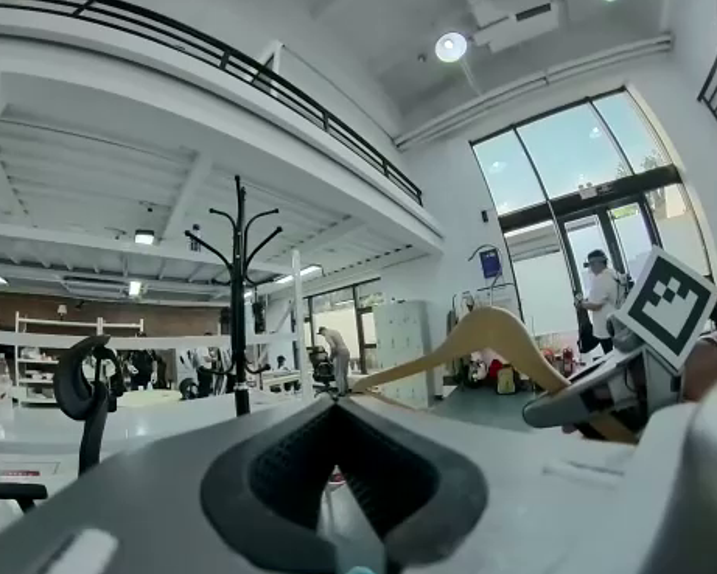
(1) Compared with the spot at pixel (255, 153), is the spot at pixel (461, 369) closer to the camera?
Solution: No.
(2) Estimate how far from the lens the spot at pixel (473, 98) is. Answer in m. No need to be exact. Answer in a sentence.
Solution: It's 3.3 m away.
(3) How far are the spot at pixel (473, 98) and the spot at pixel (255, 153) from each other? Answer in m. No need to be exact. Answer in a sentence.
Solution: I get 4.2 m.
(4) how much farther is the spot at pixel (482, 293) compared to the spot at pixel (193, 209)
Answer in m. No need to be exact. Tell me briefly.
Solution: 1.6 m behind.
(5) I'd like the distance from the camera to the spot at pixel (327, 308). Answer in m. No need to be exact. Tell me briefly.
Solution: Maybe 5.9 m.
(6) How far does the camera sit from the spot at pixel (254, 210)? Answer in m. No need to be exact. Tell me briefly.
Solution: Around 2.5 m.
